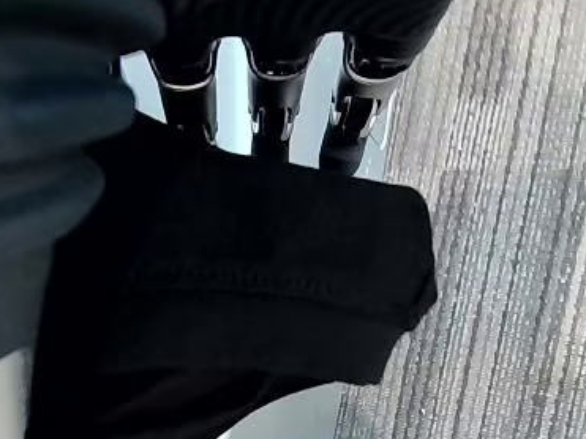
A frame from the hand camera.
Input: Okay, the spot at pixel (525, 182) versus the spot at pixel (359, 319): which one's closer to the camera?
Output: It looks like the spot at pixel (359, 319) is nearer.
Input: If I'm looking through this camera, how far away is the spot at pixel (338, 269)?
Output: I'd say 4.4 inches.
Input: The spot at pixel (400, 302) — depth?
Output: It's roughly 4.6 inches from the lens.
